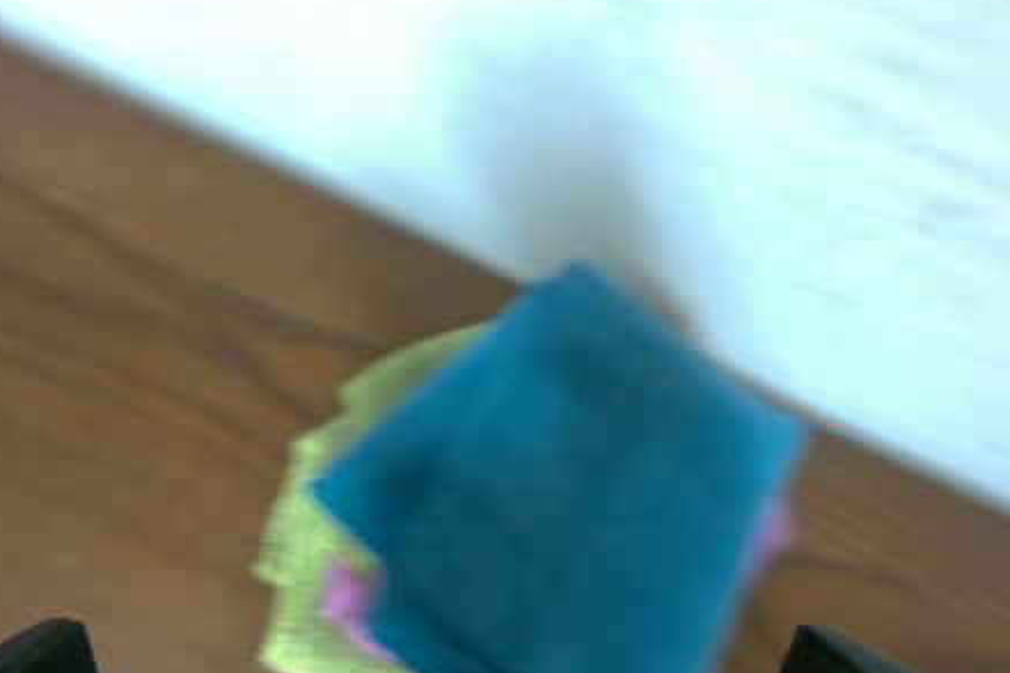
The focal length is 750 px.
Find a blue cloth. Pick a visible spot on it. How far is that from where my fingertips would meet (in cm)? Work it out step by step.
Where the fingertips would meet: pixel (421, 661), depth: about 9.5 cm
Blue cloth: pixel (553, 495), depth: about 25.6 cm
Ahead = object depth - fingertip depth = 25.6 - 9.5 = 16.1 cm
Right of the fingertips: about 4.3 cm
Down from the fingertips: about 0.0 cm
Straight-line distance = sqrt(ahead^2 + right^2 + down^2) = sqrt(16.1^2 + 4.3^2 + 0.0^2) = 16.7 cm
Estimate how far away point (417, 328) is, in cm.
39.0
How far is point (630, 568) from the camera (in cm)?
25.0
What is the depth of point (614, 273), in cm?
42.5
